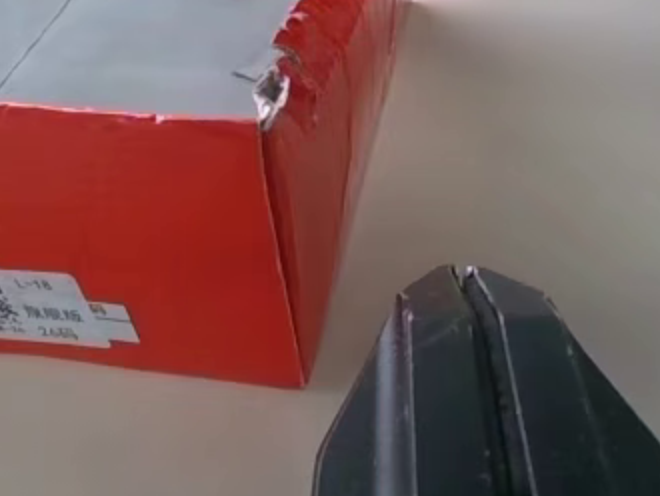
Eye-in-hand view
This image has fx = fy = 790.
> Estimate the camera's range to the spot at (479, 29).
28.2 centimetres.
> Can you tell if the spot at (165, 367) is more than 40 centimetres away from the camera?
Nope.
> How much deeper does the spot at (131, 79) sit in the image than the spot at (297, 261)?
11.6 centimetres.
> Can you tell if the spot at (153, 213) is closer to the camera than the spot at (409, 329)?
Nope.
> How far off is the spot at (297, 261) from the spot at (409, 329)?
8.7 centimetres.
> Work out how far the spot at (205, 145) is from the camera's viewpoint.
14.3 centimetres.
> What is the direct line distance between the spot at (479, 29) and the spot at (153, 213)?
16.9 centimetres.
